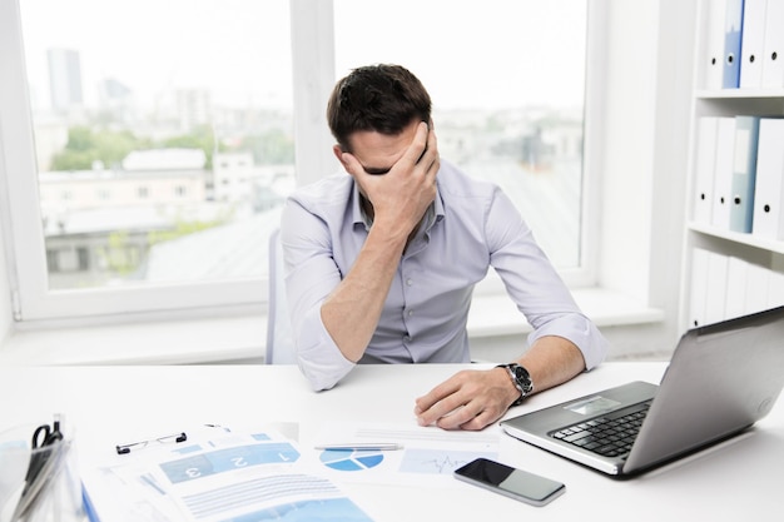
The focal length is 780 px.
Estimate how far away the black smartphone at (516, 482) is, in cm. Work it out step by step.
Opposite edges: (462, 465), (556, 497)
True size parallel to the image plane ≈ 12.9 cm
Size in pixels = √((556 - 462)² + (497 - 465)²) = 99 px
Depth = focal length × true size / size in pixels = 780 × 12.9 / 99 = 101.6 cm
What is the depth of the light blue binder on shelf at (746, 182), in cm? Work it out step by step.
Opposite edges: (747, 117), (740, 232)
True size parallel to the image plane ≈ 30.8 cm
Size in pixels = √((747 - 740)² + (232 - 117)²) = 115 px
Depth = focal length × true size / size in pixels = 780 × 30.8 / 115 = 208.9 cm
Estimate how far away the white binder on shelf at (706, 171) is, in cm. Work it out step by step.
Opposite edges: (707, 117), (701, 223)
True size parallel to the image plane ≈ 30.5 cm
Size in pixels = √((707 - 701)² + (223 - 117)²) = 106 px
Depth = focal length × true size / size in pixels = 780 × 30.5 / 106 = 224.4 cm
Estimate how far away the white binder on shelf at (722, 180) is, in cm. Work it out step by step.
Opposite edges: (726, 118), (720, 228)
True size parallel to the image plane ≈ 30.5 cm
Size in pixels = √((726 - 720)² + (228 - 118)²) = 110 px
Depth = focal length × true size / size in pixels = 780 × 30.5 / 110 = 216.3 cm
